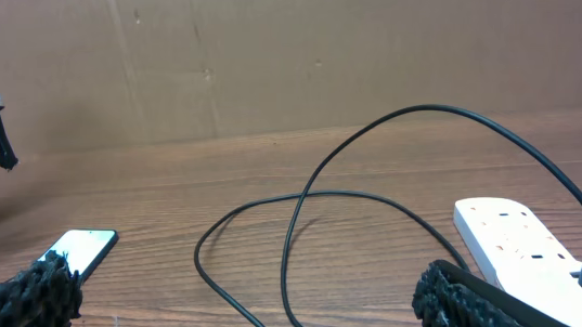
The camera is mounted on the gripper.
<question>From the jaws, how far left or right is the white socket strip at pixel (530, 242)?</question>
<answer>Right by 23.0 cm.</answer>
<question>how far do I still have to push forward to be even with the white socket strip at pixel (530, 242)</question>
<answer>16.4 cm.</answer>
